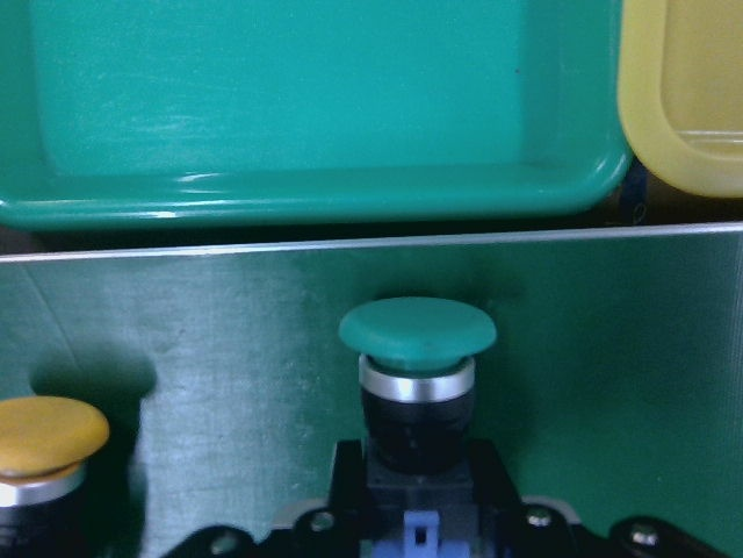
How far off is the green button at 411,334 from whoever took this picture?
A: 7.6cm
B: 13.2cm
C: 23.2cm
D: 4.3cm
B

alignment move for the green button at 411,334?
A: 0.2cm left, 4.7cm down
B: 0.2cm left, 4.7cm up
B

